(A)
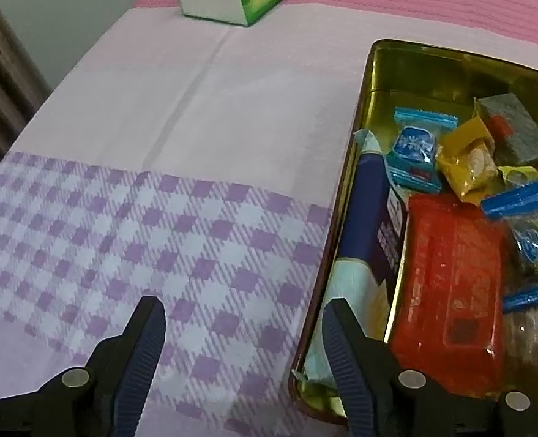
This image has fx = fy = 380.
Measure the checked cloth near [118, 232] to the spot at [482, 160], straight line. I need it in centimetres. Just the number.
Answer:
23.2
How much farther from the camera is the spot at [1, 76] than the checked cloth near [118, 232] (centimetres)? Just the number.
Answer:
48.6
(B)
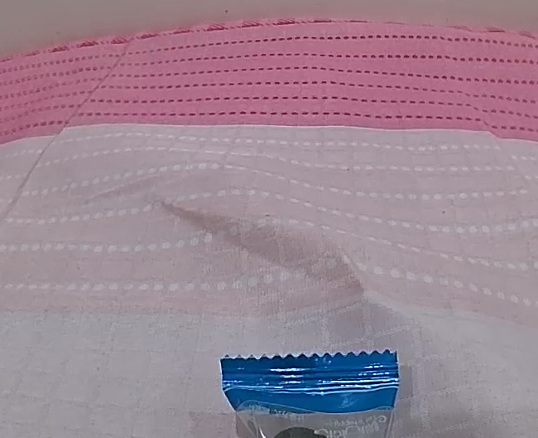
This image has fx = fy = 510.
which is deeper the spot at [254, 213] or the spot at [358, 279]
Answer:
spot at [254, 213]
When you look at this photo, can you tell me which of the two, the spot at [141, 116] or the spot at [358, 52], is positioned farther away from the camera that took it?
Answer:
spot at [358, 52]
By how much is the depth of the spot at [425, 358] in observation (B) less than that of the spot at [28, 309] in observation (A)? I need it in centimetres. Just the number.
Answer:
7.5
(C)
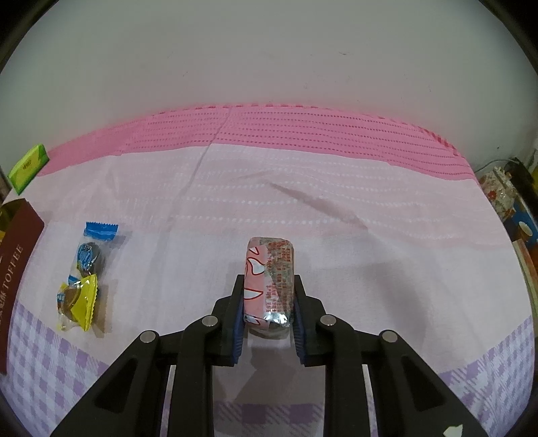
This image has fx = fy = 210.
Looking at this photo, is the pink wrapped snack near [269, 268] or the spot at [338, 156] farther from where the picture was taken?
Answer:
spot at [338, 156]
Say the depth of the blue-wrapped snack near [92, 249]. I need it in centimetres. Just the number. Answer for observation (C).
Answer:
12.1
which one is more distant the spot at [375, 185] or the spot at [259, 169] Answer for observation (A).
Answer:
spot at [259, 169]
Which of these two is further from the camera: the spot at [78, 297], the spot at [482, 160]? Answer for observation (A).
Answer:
spot at [78, 297]
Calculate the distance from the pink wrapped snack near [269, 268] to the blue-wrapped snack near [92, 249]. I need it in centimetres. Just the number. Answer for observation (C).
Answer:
14.2
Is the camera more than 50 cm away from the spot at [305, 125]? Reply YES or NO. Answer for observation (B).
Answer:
NO.
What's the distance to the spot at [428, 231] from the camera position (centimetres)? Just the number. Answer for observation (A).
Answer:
19.6
